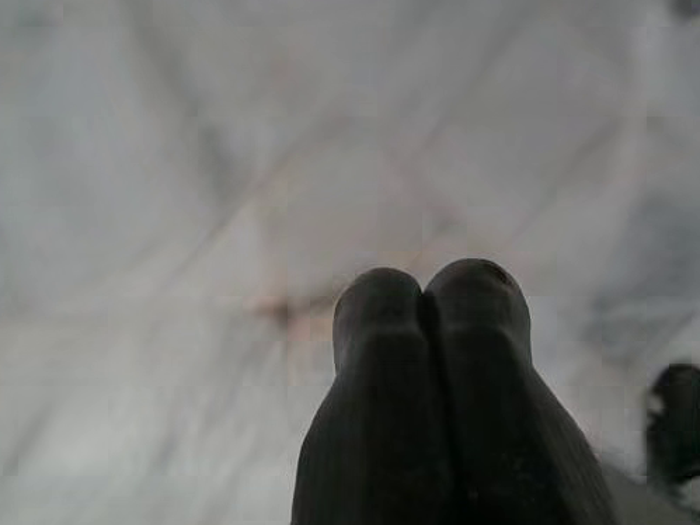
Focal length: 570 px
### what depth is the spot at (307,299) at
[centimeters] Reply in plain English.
I'd say 63.5 cm.

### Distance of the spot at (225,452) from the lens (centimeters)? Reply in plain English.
I'd estimate 64.2 cm.

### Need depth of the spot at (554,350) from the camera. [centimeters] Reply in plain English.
Looks like 61.0 cm.

